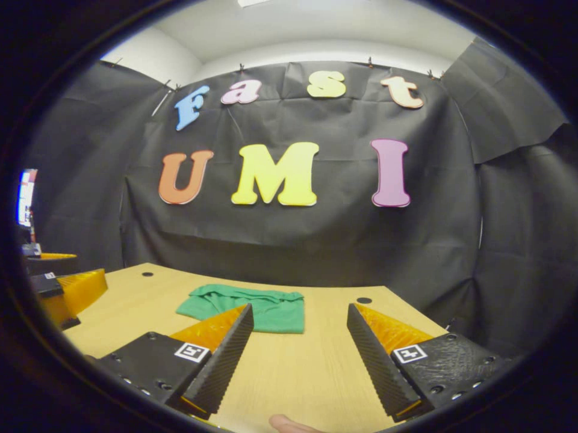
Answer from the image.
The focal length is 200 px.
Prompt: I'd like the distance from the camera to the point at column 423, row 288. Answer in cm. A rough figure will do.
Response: 61

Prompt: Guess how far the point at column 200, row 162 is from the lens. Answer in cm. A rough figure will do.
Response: 83

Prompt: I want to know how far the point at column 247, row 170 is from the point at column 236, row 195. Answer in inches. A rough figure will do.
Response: 5

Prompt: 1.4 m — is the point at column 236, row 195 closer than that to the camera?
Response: yep

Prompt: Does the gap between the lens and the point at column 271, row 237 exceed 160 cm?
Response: nope

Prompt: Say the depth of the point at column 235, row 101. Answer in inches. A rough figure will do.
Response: 33

